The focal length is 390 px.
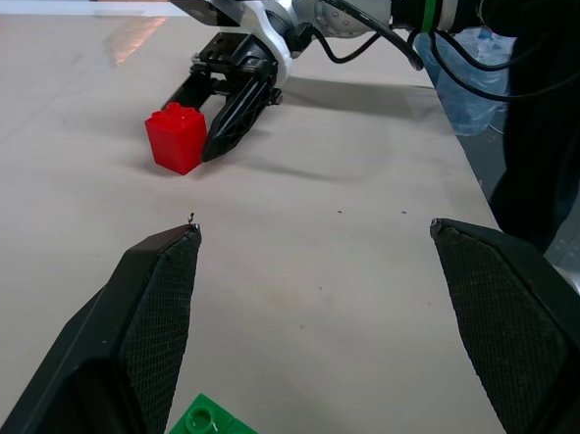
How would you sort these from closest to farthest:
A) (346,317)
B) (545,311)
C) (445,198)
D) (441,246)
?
(545,311) → (441,246) → (346,317) → (445,198)

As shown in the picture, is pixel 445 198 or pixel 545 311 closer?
pixel 545 311

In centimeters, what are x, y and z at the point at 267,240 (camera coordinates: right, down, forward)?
(-1.4, 1.5, 24.0)

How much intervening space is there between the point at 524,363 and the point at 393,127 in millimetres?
300

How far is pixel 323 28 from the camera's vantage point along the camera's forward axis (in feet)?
1.15

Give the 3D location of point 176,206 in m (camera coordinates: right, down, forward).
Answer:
(-0.078, -0.007, 0.265)

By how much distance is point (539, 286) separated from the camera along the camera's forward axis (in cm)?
6.6

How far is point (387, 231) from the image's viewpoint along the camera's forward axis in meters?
0.25

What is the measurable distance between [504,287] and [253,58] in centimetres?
27.9

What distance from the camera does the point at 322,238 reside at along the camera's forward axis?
0.24 metres

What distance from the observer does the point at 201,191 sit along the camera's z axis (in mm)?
276

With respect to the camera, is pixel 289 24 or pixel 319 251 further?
pixel 289 24

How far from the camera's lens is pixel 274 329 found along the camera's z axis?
0.632 feet

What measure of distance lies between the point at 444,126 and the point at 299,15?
163 mm

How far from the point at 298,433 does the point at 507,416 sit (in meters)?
0.10

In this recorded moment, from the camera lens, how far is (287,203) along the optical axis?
10.47 inches

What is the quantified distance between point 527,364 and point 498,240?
0.02 meters

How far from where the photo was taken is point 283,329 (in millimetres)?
193

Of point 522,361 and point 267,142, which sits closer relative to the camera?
point 522,361

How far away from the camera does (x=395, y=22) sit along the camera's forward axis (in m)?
0.34

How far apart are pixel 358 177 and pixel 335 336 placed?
134mm

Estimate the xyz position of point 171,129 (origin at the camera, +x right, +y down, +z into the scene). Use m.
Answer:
(-0.083, -0.061, 0.268)

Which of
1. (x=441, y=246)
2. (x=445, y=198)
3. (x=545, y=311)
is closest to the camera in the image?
(x=545, y=311)
